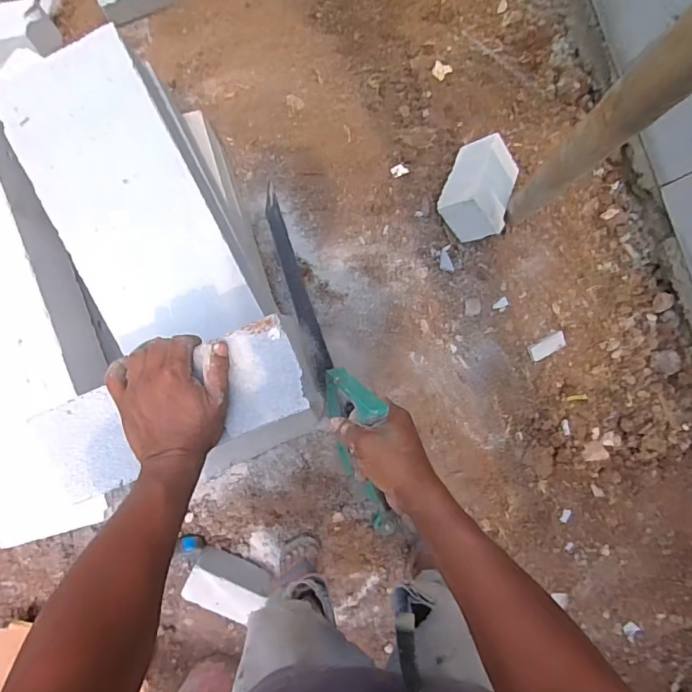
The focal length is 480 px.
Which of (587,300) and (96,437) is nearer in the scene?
(96,437)

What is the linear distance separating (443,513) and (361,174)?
92.6cm

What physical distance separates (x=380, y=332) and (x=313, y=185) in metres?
0.363

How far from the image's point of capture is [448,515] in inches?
16.49

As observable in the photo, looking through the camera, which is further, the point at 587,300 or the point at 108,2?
the point at 587,300

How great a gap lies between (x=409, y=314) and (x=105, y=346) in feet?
2.258

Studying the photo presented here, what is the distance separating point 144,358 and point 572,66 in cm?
141.2

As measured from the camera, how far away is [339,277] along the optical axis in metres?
1.113

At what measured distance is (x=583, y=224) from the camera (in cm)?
135.3

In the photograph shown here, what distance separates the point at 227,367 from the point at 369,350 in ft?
2.216

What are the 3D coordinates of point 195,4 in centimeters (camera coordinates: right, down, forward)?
(-36.1, -80.9, 120.3)

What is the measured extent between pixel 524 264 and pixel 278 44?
819mm

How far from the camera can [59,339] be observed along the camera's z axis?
68.2 cm

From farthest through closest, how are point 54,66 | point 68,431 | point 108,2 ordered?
point 108,2
point 54,66
point 68,431

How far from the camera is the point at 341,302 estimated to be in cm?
111.0

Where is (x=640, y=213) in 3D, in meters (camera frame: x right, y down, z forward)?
(0.794, -0.354, 1.356)

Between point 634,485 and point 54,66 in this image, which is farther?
point 634,485

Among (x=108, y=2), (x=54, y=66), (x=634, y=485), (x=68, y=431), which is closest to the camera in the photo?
(x=68, y=431)

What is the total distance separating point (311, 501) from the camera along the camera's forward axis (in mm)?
1193

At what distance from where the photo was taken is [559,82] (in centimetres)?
135.4

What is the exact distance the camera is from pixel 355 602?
1279mm

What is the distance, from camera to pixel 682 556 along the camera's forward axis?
1.325 meters

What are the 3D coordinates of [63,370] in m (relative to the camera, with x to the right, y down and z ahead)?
(-0.407, 0.037, 0.681)
